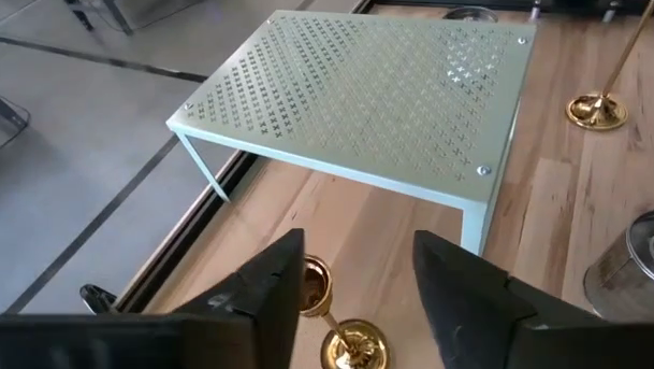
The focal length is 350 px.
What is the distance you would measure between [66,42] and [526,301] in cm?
397.3

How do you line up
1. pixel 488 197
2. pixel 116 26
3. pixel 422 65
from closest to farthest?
pixel 488 197, pixel 422 65, pixel 116 26

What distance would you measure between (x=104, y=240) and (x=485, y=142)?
69.68 inches

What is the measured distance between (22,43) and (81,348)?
4.320 m

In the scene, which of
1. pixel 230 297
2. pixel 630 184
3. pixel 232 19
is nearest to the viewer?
pixel 230 297

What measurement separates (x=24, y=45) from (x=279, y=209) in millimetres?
3974

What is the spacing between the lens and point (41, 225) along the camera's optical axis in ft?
5.692

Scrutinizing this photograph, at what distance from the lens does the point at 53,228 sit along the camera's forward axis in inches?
67.02

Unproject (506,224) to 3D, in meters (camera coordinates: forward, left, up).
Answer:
(0.385, -0.201, -0.044)

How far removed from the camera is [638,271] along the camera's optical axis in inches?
10.07

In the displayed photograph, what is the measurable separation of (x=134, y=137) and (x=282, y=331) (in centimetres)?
226.7

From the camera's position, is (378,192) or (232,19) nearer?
(378,192)

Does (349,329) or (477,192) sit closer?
(477,192)

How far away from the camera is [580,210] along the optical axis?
0.378m

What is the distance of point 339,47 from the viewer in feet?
1.273

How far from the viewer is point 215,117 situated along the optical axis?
1.156 feet

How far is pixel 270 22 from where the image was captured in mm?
455

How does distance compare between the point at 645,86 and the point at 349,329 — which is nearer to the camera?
the point at 349,329

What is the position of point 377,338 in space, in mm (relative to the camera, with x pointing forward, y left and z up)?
(335, -49, -150)

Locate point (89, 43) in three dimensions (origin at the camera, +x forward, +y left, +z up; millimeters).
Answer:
(2946, 2010, 1192)

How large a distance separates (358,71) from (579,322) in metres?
0.331

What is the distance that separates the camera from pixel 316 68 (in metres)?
0.374

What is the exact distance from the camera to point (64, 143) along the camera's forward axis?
6.999ft
